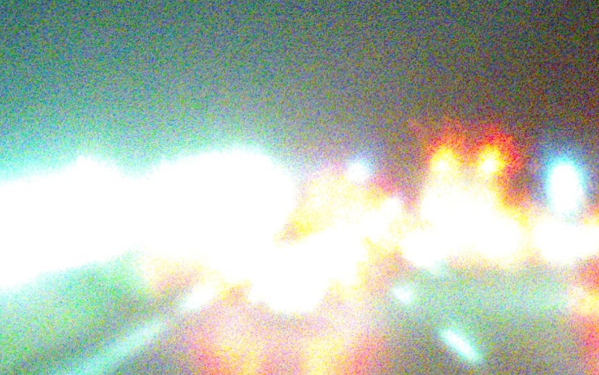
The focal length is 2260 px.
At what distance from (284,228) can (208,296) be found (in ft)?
4.21

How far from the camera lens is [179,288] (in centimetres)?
2855

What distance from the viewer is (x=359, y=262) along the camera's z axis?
2862cm

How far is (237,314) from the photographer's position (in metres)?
28.6

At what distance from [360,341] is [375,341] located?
7.9 inches

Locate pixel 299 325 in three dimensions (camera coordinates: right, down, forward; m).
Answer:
(0.00, 1.74, 28.52)

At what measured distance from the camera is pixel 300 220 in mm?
28507

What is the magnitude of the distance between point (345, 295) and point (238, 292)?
136cm

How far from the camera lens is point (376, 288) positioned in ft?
94.0

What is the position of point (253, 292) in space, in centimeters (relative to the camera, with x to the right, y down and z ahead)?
(-58, 132, 2868)

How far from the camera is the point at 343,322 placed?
2854 cm

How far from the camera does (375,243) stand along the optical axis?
2867 centimetres

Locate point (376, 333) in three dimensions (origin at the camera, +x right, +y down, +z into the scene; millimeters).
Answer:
(970, 1842, 28605)

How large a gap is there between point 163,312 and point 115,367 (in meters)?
5.68

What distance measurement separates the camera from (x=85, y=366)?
70.1ft

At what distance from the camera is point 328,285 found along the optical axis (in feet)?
93.5
